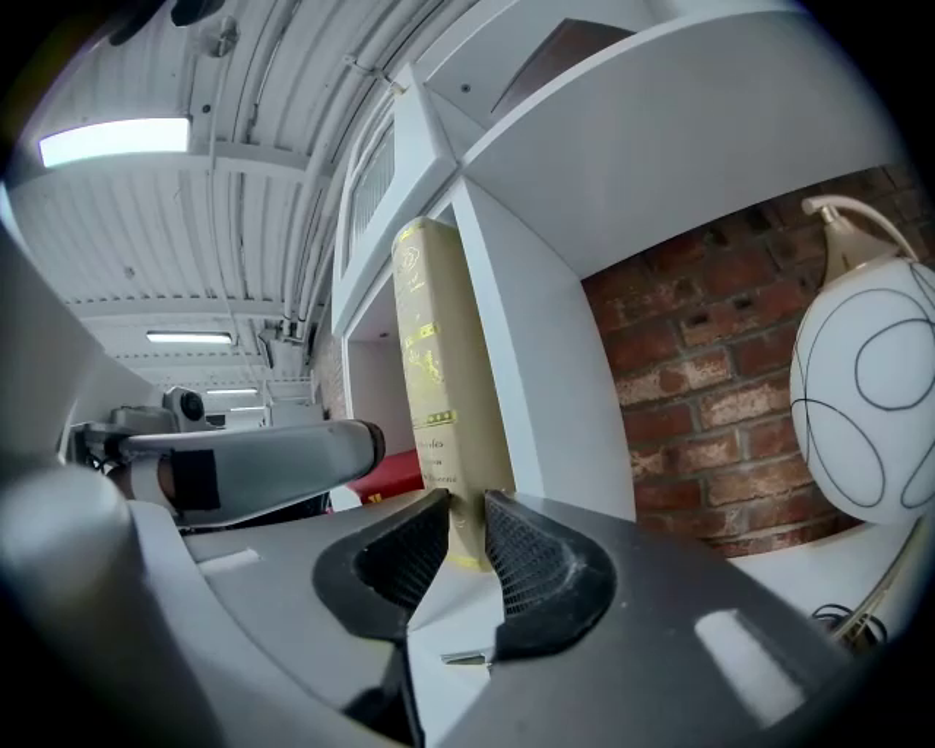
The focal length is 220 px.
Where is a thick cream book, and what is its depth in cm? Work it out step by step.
Location: (446, 364)
Edges: (410, 402), (493, 385)
Size in pixels = sqrt((493 - 410)**2 + (402 - 385)**2) = 85 px
Physical size ~ 4.3 cm
Depth = focal length * physical size / size in pixels = 220 * 4.3 / 85 = 11.1 cm
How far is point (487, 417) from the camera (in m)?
0.105
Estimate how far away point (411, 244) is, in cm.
11.7
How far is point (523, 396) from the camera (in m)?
0.097
